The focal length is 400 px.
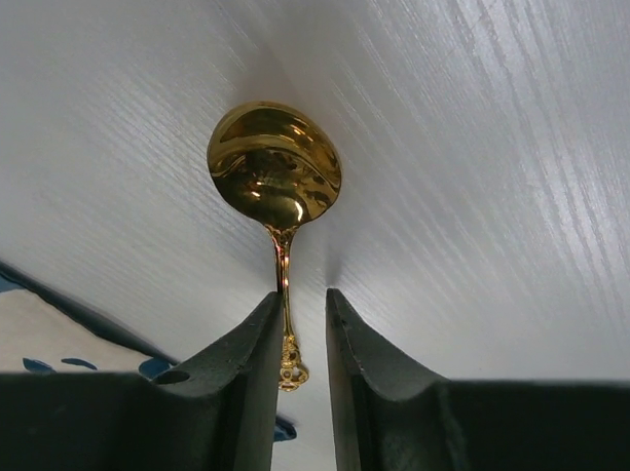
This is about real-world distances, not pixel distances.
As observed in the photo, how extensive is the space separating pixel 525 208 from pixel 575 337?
0.08 metres

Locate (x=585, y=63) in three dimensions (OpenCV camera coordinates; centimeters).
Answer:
(6.3, -4.1, 9.4)

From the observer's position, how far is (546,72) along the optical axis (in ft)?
0.32

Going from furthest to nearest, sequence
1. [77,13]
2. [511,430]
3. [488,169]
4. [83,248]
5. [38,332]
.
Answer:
[38,332], [83,248], [488,169], [77,13], [511,430]

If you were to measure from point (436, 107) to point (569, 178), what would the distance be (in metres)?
0.05

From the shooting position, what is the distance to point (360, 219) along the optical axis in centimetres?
12.8

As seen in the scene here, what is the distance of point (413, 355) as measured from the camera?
18.3 centimetres

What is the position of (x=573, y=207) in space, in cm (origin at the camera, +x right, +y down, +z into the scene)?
(8.0, -0.9, 12.3)

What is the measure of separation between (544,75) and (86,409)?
0.11m

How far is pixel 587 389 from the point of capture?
0.110 feet

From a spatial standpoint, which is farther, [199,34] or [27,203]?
[27,203]

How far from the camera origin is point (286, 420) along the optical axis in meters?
0.24

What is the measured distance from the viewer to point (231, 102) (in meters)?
0.10

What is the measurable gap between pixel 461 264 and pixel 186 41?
0.11 metres

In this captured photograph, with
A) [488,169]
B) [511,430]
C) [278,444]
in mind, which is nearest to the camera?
[511,430]

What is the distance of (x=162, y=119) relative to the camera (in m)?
0.11

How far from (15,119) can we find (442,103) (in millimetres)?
113

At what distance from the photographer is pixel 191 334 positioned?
0.18 metres

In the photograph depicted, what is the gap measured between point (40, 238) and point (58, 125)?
49 millimetres

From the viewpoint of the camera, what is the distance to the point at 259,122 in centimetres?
10.3

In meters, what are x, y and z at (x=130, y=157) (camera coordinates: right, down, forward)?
(-0.053, -0.022, 0.115)

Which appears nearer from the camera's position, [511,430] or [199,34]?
[511,430]
